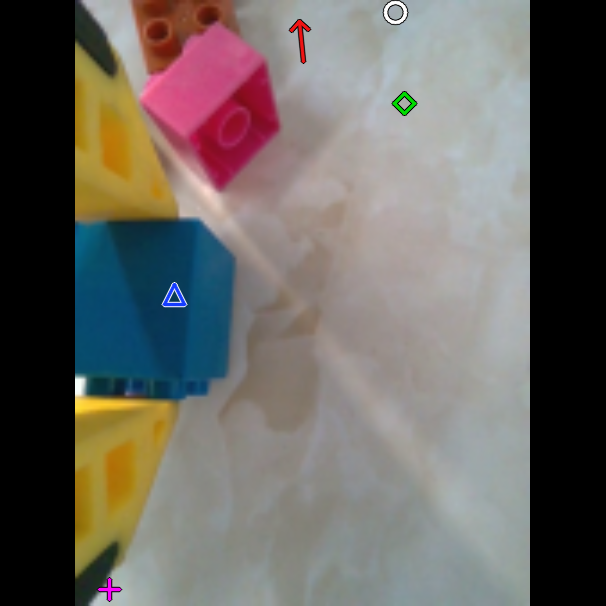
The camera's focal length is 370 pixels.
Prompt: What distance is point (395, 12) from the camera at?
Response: Roughly 13 cm.

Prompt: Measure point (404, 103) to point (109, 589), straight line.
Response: Roughly 18 cm.

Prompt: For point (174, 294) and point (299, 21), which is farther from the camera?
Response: I think point (299, 21).

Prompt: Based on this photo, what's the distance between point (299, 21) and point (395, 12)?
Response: My estimate is 4 cm.

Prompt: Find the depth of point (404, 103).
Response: Around 13 cm.

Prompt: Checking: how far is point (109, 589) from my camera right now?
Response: 11 cm, roughly.

